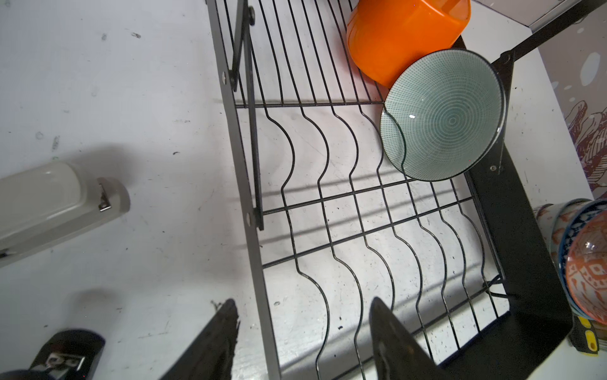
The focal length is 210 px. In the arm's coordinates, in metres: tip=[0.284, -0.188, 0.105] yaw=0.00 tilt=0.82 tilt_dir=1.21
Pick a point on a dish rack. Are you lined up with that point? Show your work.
Dish rack: at (355, 232)
Going straight down, the gripper lands at: (261, 283)
Gap right in the image ≈ 0.089 m
Gap up in the image ≈ 0.039 m
Image right, in the arm's axes = (cos(yaw), sin(yaw)) = (cos(0.00), sin(0.00)) = (1.000, 0.000)
Image up, in the arm's axes = (-sin(yaw), cos(yaw)) = (0.000, 1.000)
Move = gap right × image right + gap up × image up = 0.089 × (1.000, 0.000) + 0.039 × (0.000, 1.000) = (0.089, 0.039) m
Goal = tip + move = (0.284, -0.188) + (0.089, 0.039) = (0.373, -0.149) m
Length of the move = √(0.089² + 0.039²) = 0.097 m
Lined up (within 0.02 m)? 0.097 ≥ 0.02, so no
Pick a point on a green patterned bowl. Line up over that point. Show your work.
Green patterned bowl: at (445, 100)
Going straight down, the gripper lands at: (261, 283)
Gap right in the image ≈ 0.161 m
Gap up in the image ≈ 0.155 m
Image right, in the arm's axes = (cos(yaw), sin(yaw)) = (cos(0.00), sin(0.00)) = (1.000, 0.000)
Image up, in the arm's axes = (-sin(yaw), cos(yaw)) = (0.000, 1.000)
Move = gap right × image right + gap up × image up = 0.161 × (1.000, 0.000) + 0.155 × (0.000, 1.000) = (0.161, 0.155) m
Goal = tip + move = (0.284, -0.188) + (0.161, 0.155) = (0.445, -0.033) m
Length of the move = √(0.161² + 0.155²) = 0.223 m
Lined up before moving (within 0.02 m)? 0.223 ≥ 0.02, so no
